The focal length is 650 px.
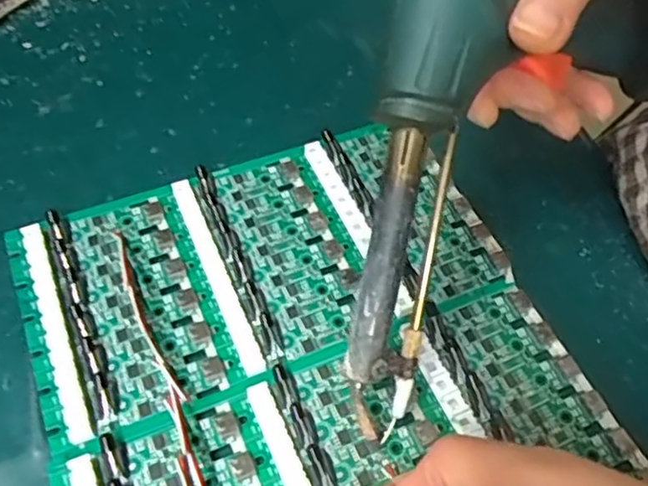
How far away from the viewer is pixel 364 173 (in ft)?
1.004

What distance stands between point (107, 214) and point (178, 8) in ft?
0.491

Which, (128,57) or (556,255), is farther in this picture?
(128,57)

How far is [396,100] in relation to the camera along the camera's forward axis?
0.201 meters

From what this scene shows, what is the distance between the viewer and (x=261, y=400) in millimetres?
237

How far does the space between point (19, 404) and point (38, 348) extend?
2.2 centimetres

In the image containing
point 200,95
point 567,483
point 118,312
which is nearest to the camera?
point 567,483

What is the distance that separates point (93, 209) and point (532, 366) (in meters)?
0.195

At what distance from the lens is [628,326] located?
265 mm

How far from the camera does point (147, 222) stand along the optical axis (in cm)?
28.5

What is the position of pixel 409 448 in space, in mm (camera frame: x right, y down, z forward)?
(31, 73, 232)

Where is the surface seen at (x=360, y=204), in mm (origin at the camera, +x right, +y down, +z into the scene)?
(16, -17, 293)

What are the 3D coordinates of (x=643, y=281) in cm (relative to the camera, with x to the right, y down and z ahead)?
(13.6, 1.7, 27.5)

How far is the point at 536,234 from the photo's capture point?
29.3 centimetres

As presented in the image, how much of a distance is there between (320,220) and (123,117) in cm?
11.5

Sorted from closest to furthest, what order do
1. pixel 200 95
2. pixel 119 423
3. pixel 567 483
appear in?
pixel 567 483 < pixel 119 423 < pixel 200 95

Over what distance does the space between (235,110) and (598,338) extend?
20.0 cm

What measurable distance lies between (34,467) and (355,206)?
0.520 feet

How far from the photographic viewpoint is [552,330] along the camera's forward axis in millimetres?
261

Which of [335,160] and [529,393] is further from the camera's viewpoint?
[335,160]

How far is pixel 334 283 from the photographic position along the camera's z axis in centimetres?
26.9

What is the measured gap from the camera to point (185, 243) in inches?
10.97
